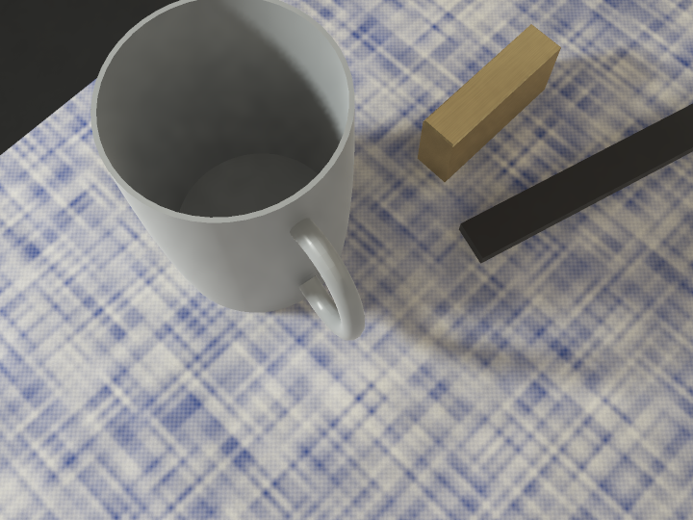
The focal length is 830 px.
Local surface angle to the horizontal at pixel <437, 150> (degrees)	90 degrees
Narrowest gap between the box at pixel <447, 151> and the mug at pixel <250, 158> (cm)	4.5 cm
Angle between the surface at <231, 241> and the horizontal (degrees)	90 degrees
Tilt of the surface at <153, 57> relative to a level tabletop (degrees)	90 degrees
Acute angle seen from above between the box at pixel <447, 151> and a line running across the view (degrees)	45 degrees
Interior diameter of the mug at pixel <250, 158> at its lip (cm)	9.5 cm
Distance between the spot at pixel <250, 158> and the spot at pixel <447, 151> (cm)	10.6 cm
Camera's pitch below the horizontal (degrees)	70 degrees
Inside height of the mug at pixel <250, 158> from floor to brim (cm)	12.5 cm
